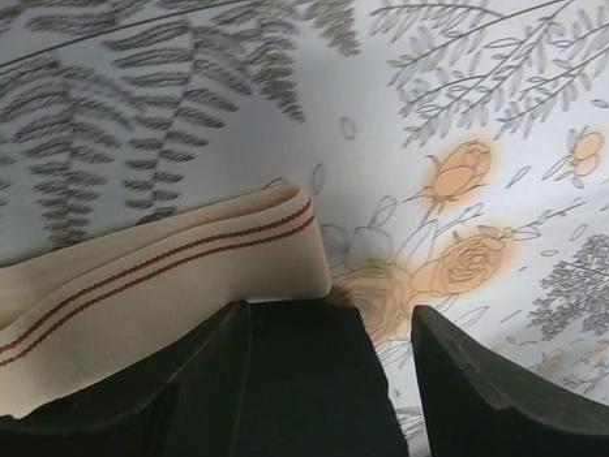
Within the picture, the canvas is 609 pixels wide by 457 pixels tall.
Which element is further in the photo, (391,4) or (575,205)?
(575,205)

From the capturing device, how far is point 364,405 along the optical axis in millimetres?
196

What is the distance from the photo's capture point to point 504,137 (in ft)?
0.465

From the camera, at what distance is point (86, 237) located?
0.405 feet

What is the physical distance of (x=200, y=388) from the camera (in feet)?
0.310

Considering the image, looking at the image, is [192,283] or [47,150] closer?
[47,150]

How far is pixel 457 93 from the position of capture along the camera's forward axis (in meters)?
0.129

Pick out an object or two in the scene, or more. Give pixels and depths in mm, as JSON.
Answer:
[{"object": "black fabric", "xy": [307, 418], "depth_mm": 189}, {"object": "waistband", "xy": [124, 274], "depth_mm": 129}]

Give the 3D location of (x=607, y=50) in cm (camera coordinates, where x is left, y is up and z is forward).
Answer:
(-8.1, 4.8, 13.4)

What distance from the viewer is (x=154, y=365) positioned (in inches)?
3.77

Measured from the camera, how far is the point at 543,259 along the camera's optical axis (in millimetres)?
180

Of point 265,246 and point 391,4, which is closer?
point 391,4

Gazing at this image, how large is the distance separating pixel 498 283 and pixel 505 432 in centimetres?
12.7

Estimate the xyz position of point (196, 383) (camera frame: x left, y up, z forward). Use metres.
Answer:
(0.019, -0.028, 0.092)

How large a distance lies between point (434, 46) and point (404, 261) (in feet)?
0.218

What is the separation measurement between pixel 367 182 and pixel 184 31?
0.194 feet

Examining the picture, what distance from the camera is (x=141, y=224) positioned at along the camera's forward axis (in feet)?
0.411

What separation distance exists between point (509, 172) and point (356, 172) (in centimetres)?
5.0
